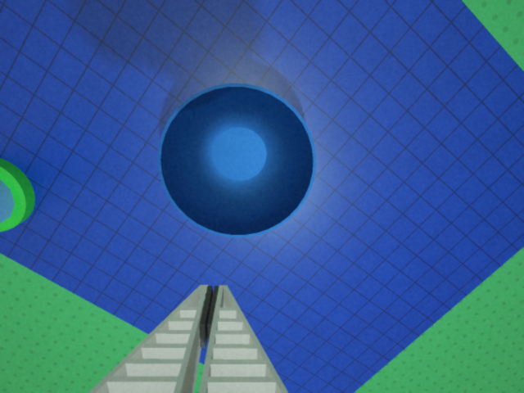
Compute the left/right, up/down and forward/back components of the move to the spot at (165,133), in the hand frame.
6.5 centimeters to the left / 4.6 centimeters up / 18.1 centimeters forward
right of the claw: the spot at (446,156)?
yep
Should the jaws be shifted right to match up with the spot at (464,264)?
yep
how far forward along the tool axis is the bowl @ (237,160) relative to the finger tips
23.8 centimeters
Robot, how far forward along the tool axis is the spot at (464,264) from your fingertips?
24.1 centimeters
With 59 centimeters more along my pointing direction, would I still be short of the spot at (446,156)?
nope
